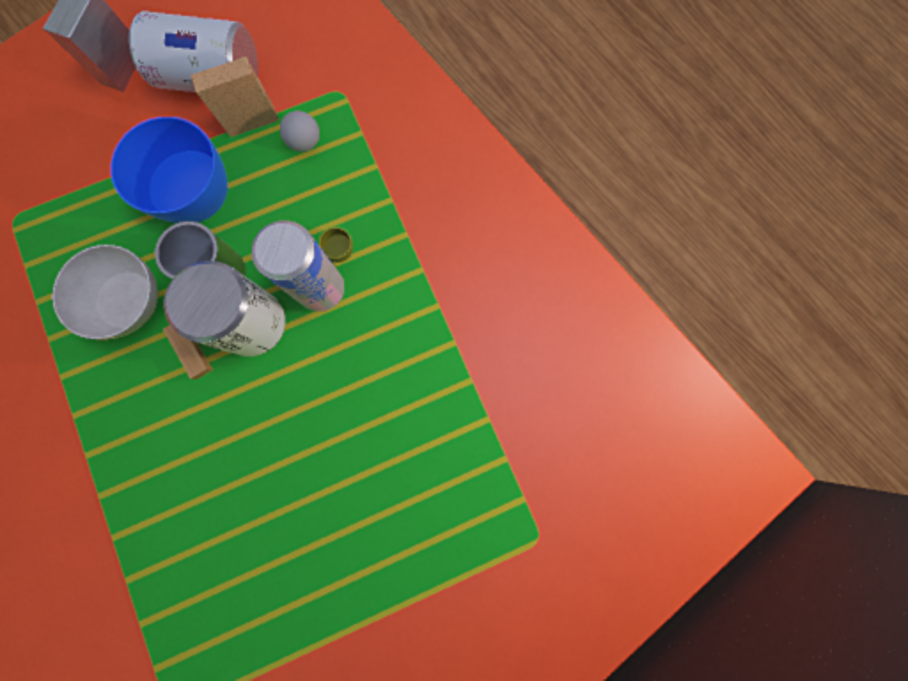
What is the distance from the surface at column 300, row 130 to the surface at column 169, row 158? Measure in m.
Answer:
0.163 metres
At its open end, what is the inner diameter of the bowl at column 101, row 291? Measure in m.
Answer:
0.094 metres
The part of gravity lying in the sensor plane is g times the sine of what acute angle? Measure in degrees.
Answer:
9 degrees
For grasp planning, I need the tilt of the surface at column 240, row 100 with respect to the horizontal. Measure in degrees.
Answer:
90 degrees
